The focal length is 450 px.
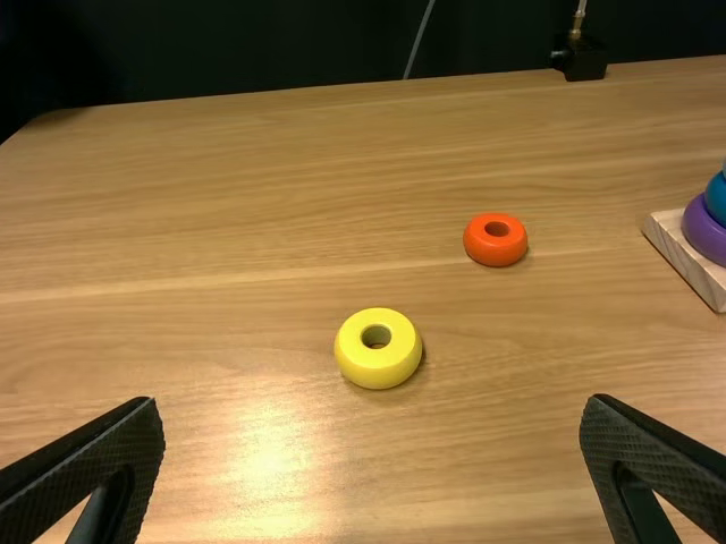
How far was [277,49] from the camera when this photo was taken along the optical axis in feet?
1.856

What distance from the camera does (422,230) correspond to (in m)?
0.339

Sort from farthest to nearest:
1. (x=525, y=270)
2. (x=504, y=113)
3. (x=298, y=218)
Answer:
(x=504, y=113) > (x=298, y=218) > (x=525, y=270)

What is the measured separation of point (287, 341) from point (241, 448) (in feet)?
0.222

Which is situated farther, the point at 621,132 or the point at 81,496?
the point at 621,132

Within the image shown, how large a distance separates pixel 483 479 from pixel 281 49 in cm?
55.1

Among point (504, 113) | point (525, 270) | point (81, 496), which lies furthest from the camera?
point (504, 113)

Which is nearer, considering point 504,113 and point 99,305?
point 99,305

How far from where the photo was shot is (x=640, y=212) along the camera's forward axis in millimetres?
339

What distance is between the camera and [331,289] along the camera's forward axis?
0.980ft

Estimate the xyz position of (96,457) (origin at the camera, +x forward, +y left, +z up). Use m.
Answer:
(0.066, 0.040, -0.028)

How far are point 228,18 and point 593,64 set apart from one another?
0.444 meters

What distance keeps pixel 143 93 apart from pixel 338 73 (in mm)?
262

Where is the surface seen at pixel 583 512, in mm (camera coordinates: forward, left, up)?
(188, -93, -104)

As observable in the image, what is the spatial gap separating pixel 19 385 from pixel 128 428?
0.249m

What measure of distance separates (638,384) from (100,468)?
0.249 m

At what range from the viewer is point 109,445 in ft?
0.224

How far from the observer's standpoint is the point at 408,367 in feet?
0.764

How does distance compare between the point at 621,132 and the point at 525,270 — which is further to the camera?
the point at 621,132

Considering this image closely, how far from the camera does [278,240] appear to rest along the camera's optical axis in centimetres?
34.0

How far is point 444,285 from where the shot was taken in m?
0.295

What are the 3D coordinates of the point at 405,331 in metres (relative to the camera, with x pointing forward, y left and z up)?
(0.242, -0.021, -0.034)

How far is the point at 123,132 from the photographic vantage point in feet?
1.669
